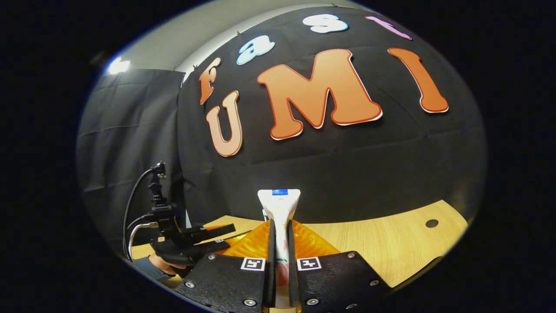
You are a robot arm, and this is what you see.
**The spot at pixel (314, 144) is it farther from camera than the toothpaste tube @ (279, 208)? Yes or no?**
yes

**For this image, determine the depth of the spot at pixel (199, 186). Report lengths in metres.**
It's roughly 0.724 m from the lens.

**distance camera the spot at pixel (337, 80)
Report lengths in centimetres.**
30.8 cm from the camera.

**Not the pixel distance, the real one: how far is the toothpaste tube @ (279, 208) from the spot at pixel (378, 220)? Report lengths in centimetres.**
Close to 44.6 cm.

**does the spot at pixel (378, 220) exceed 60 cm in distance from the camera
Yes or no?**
no

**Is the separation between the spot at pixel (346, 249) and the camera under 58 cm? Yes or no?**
yes

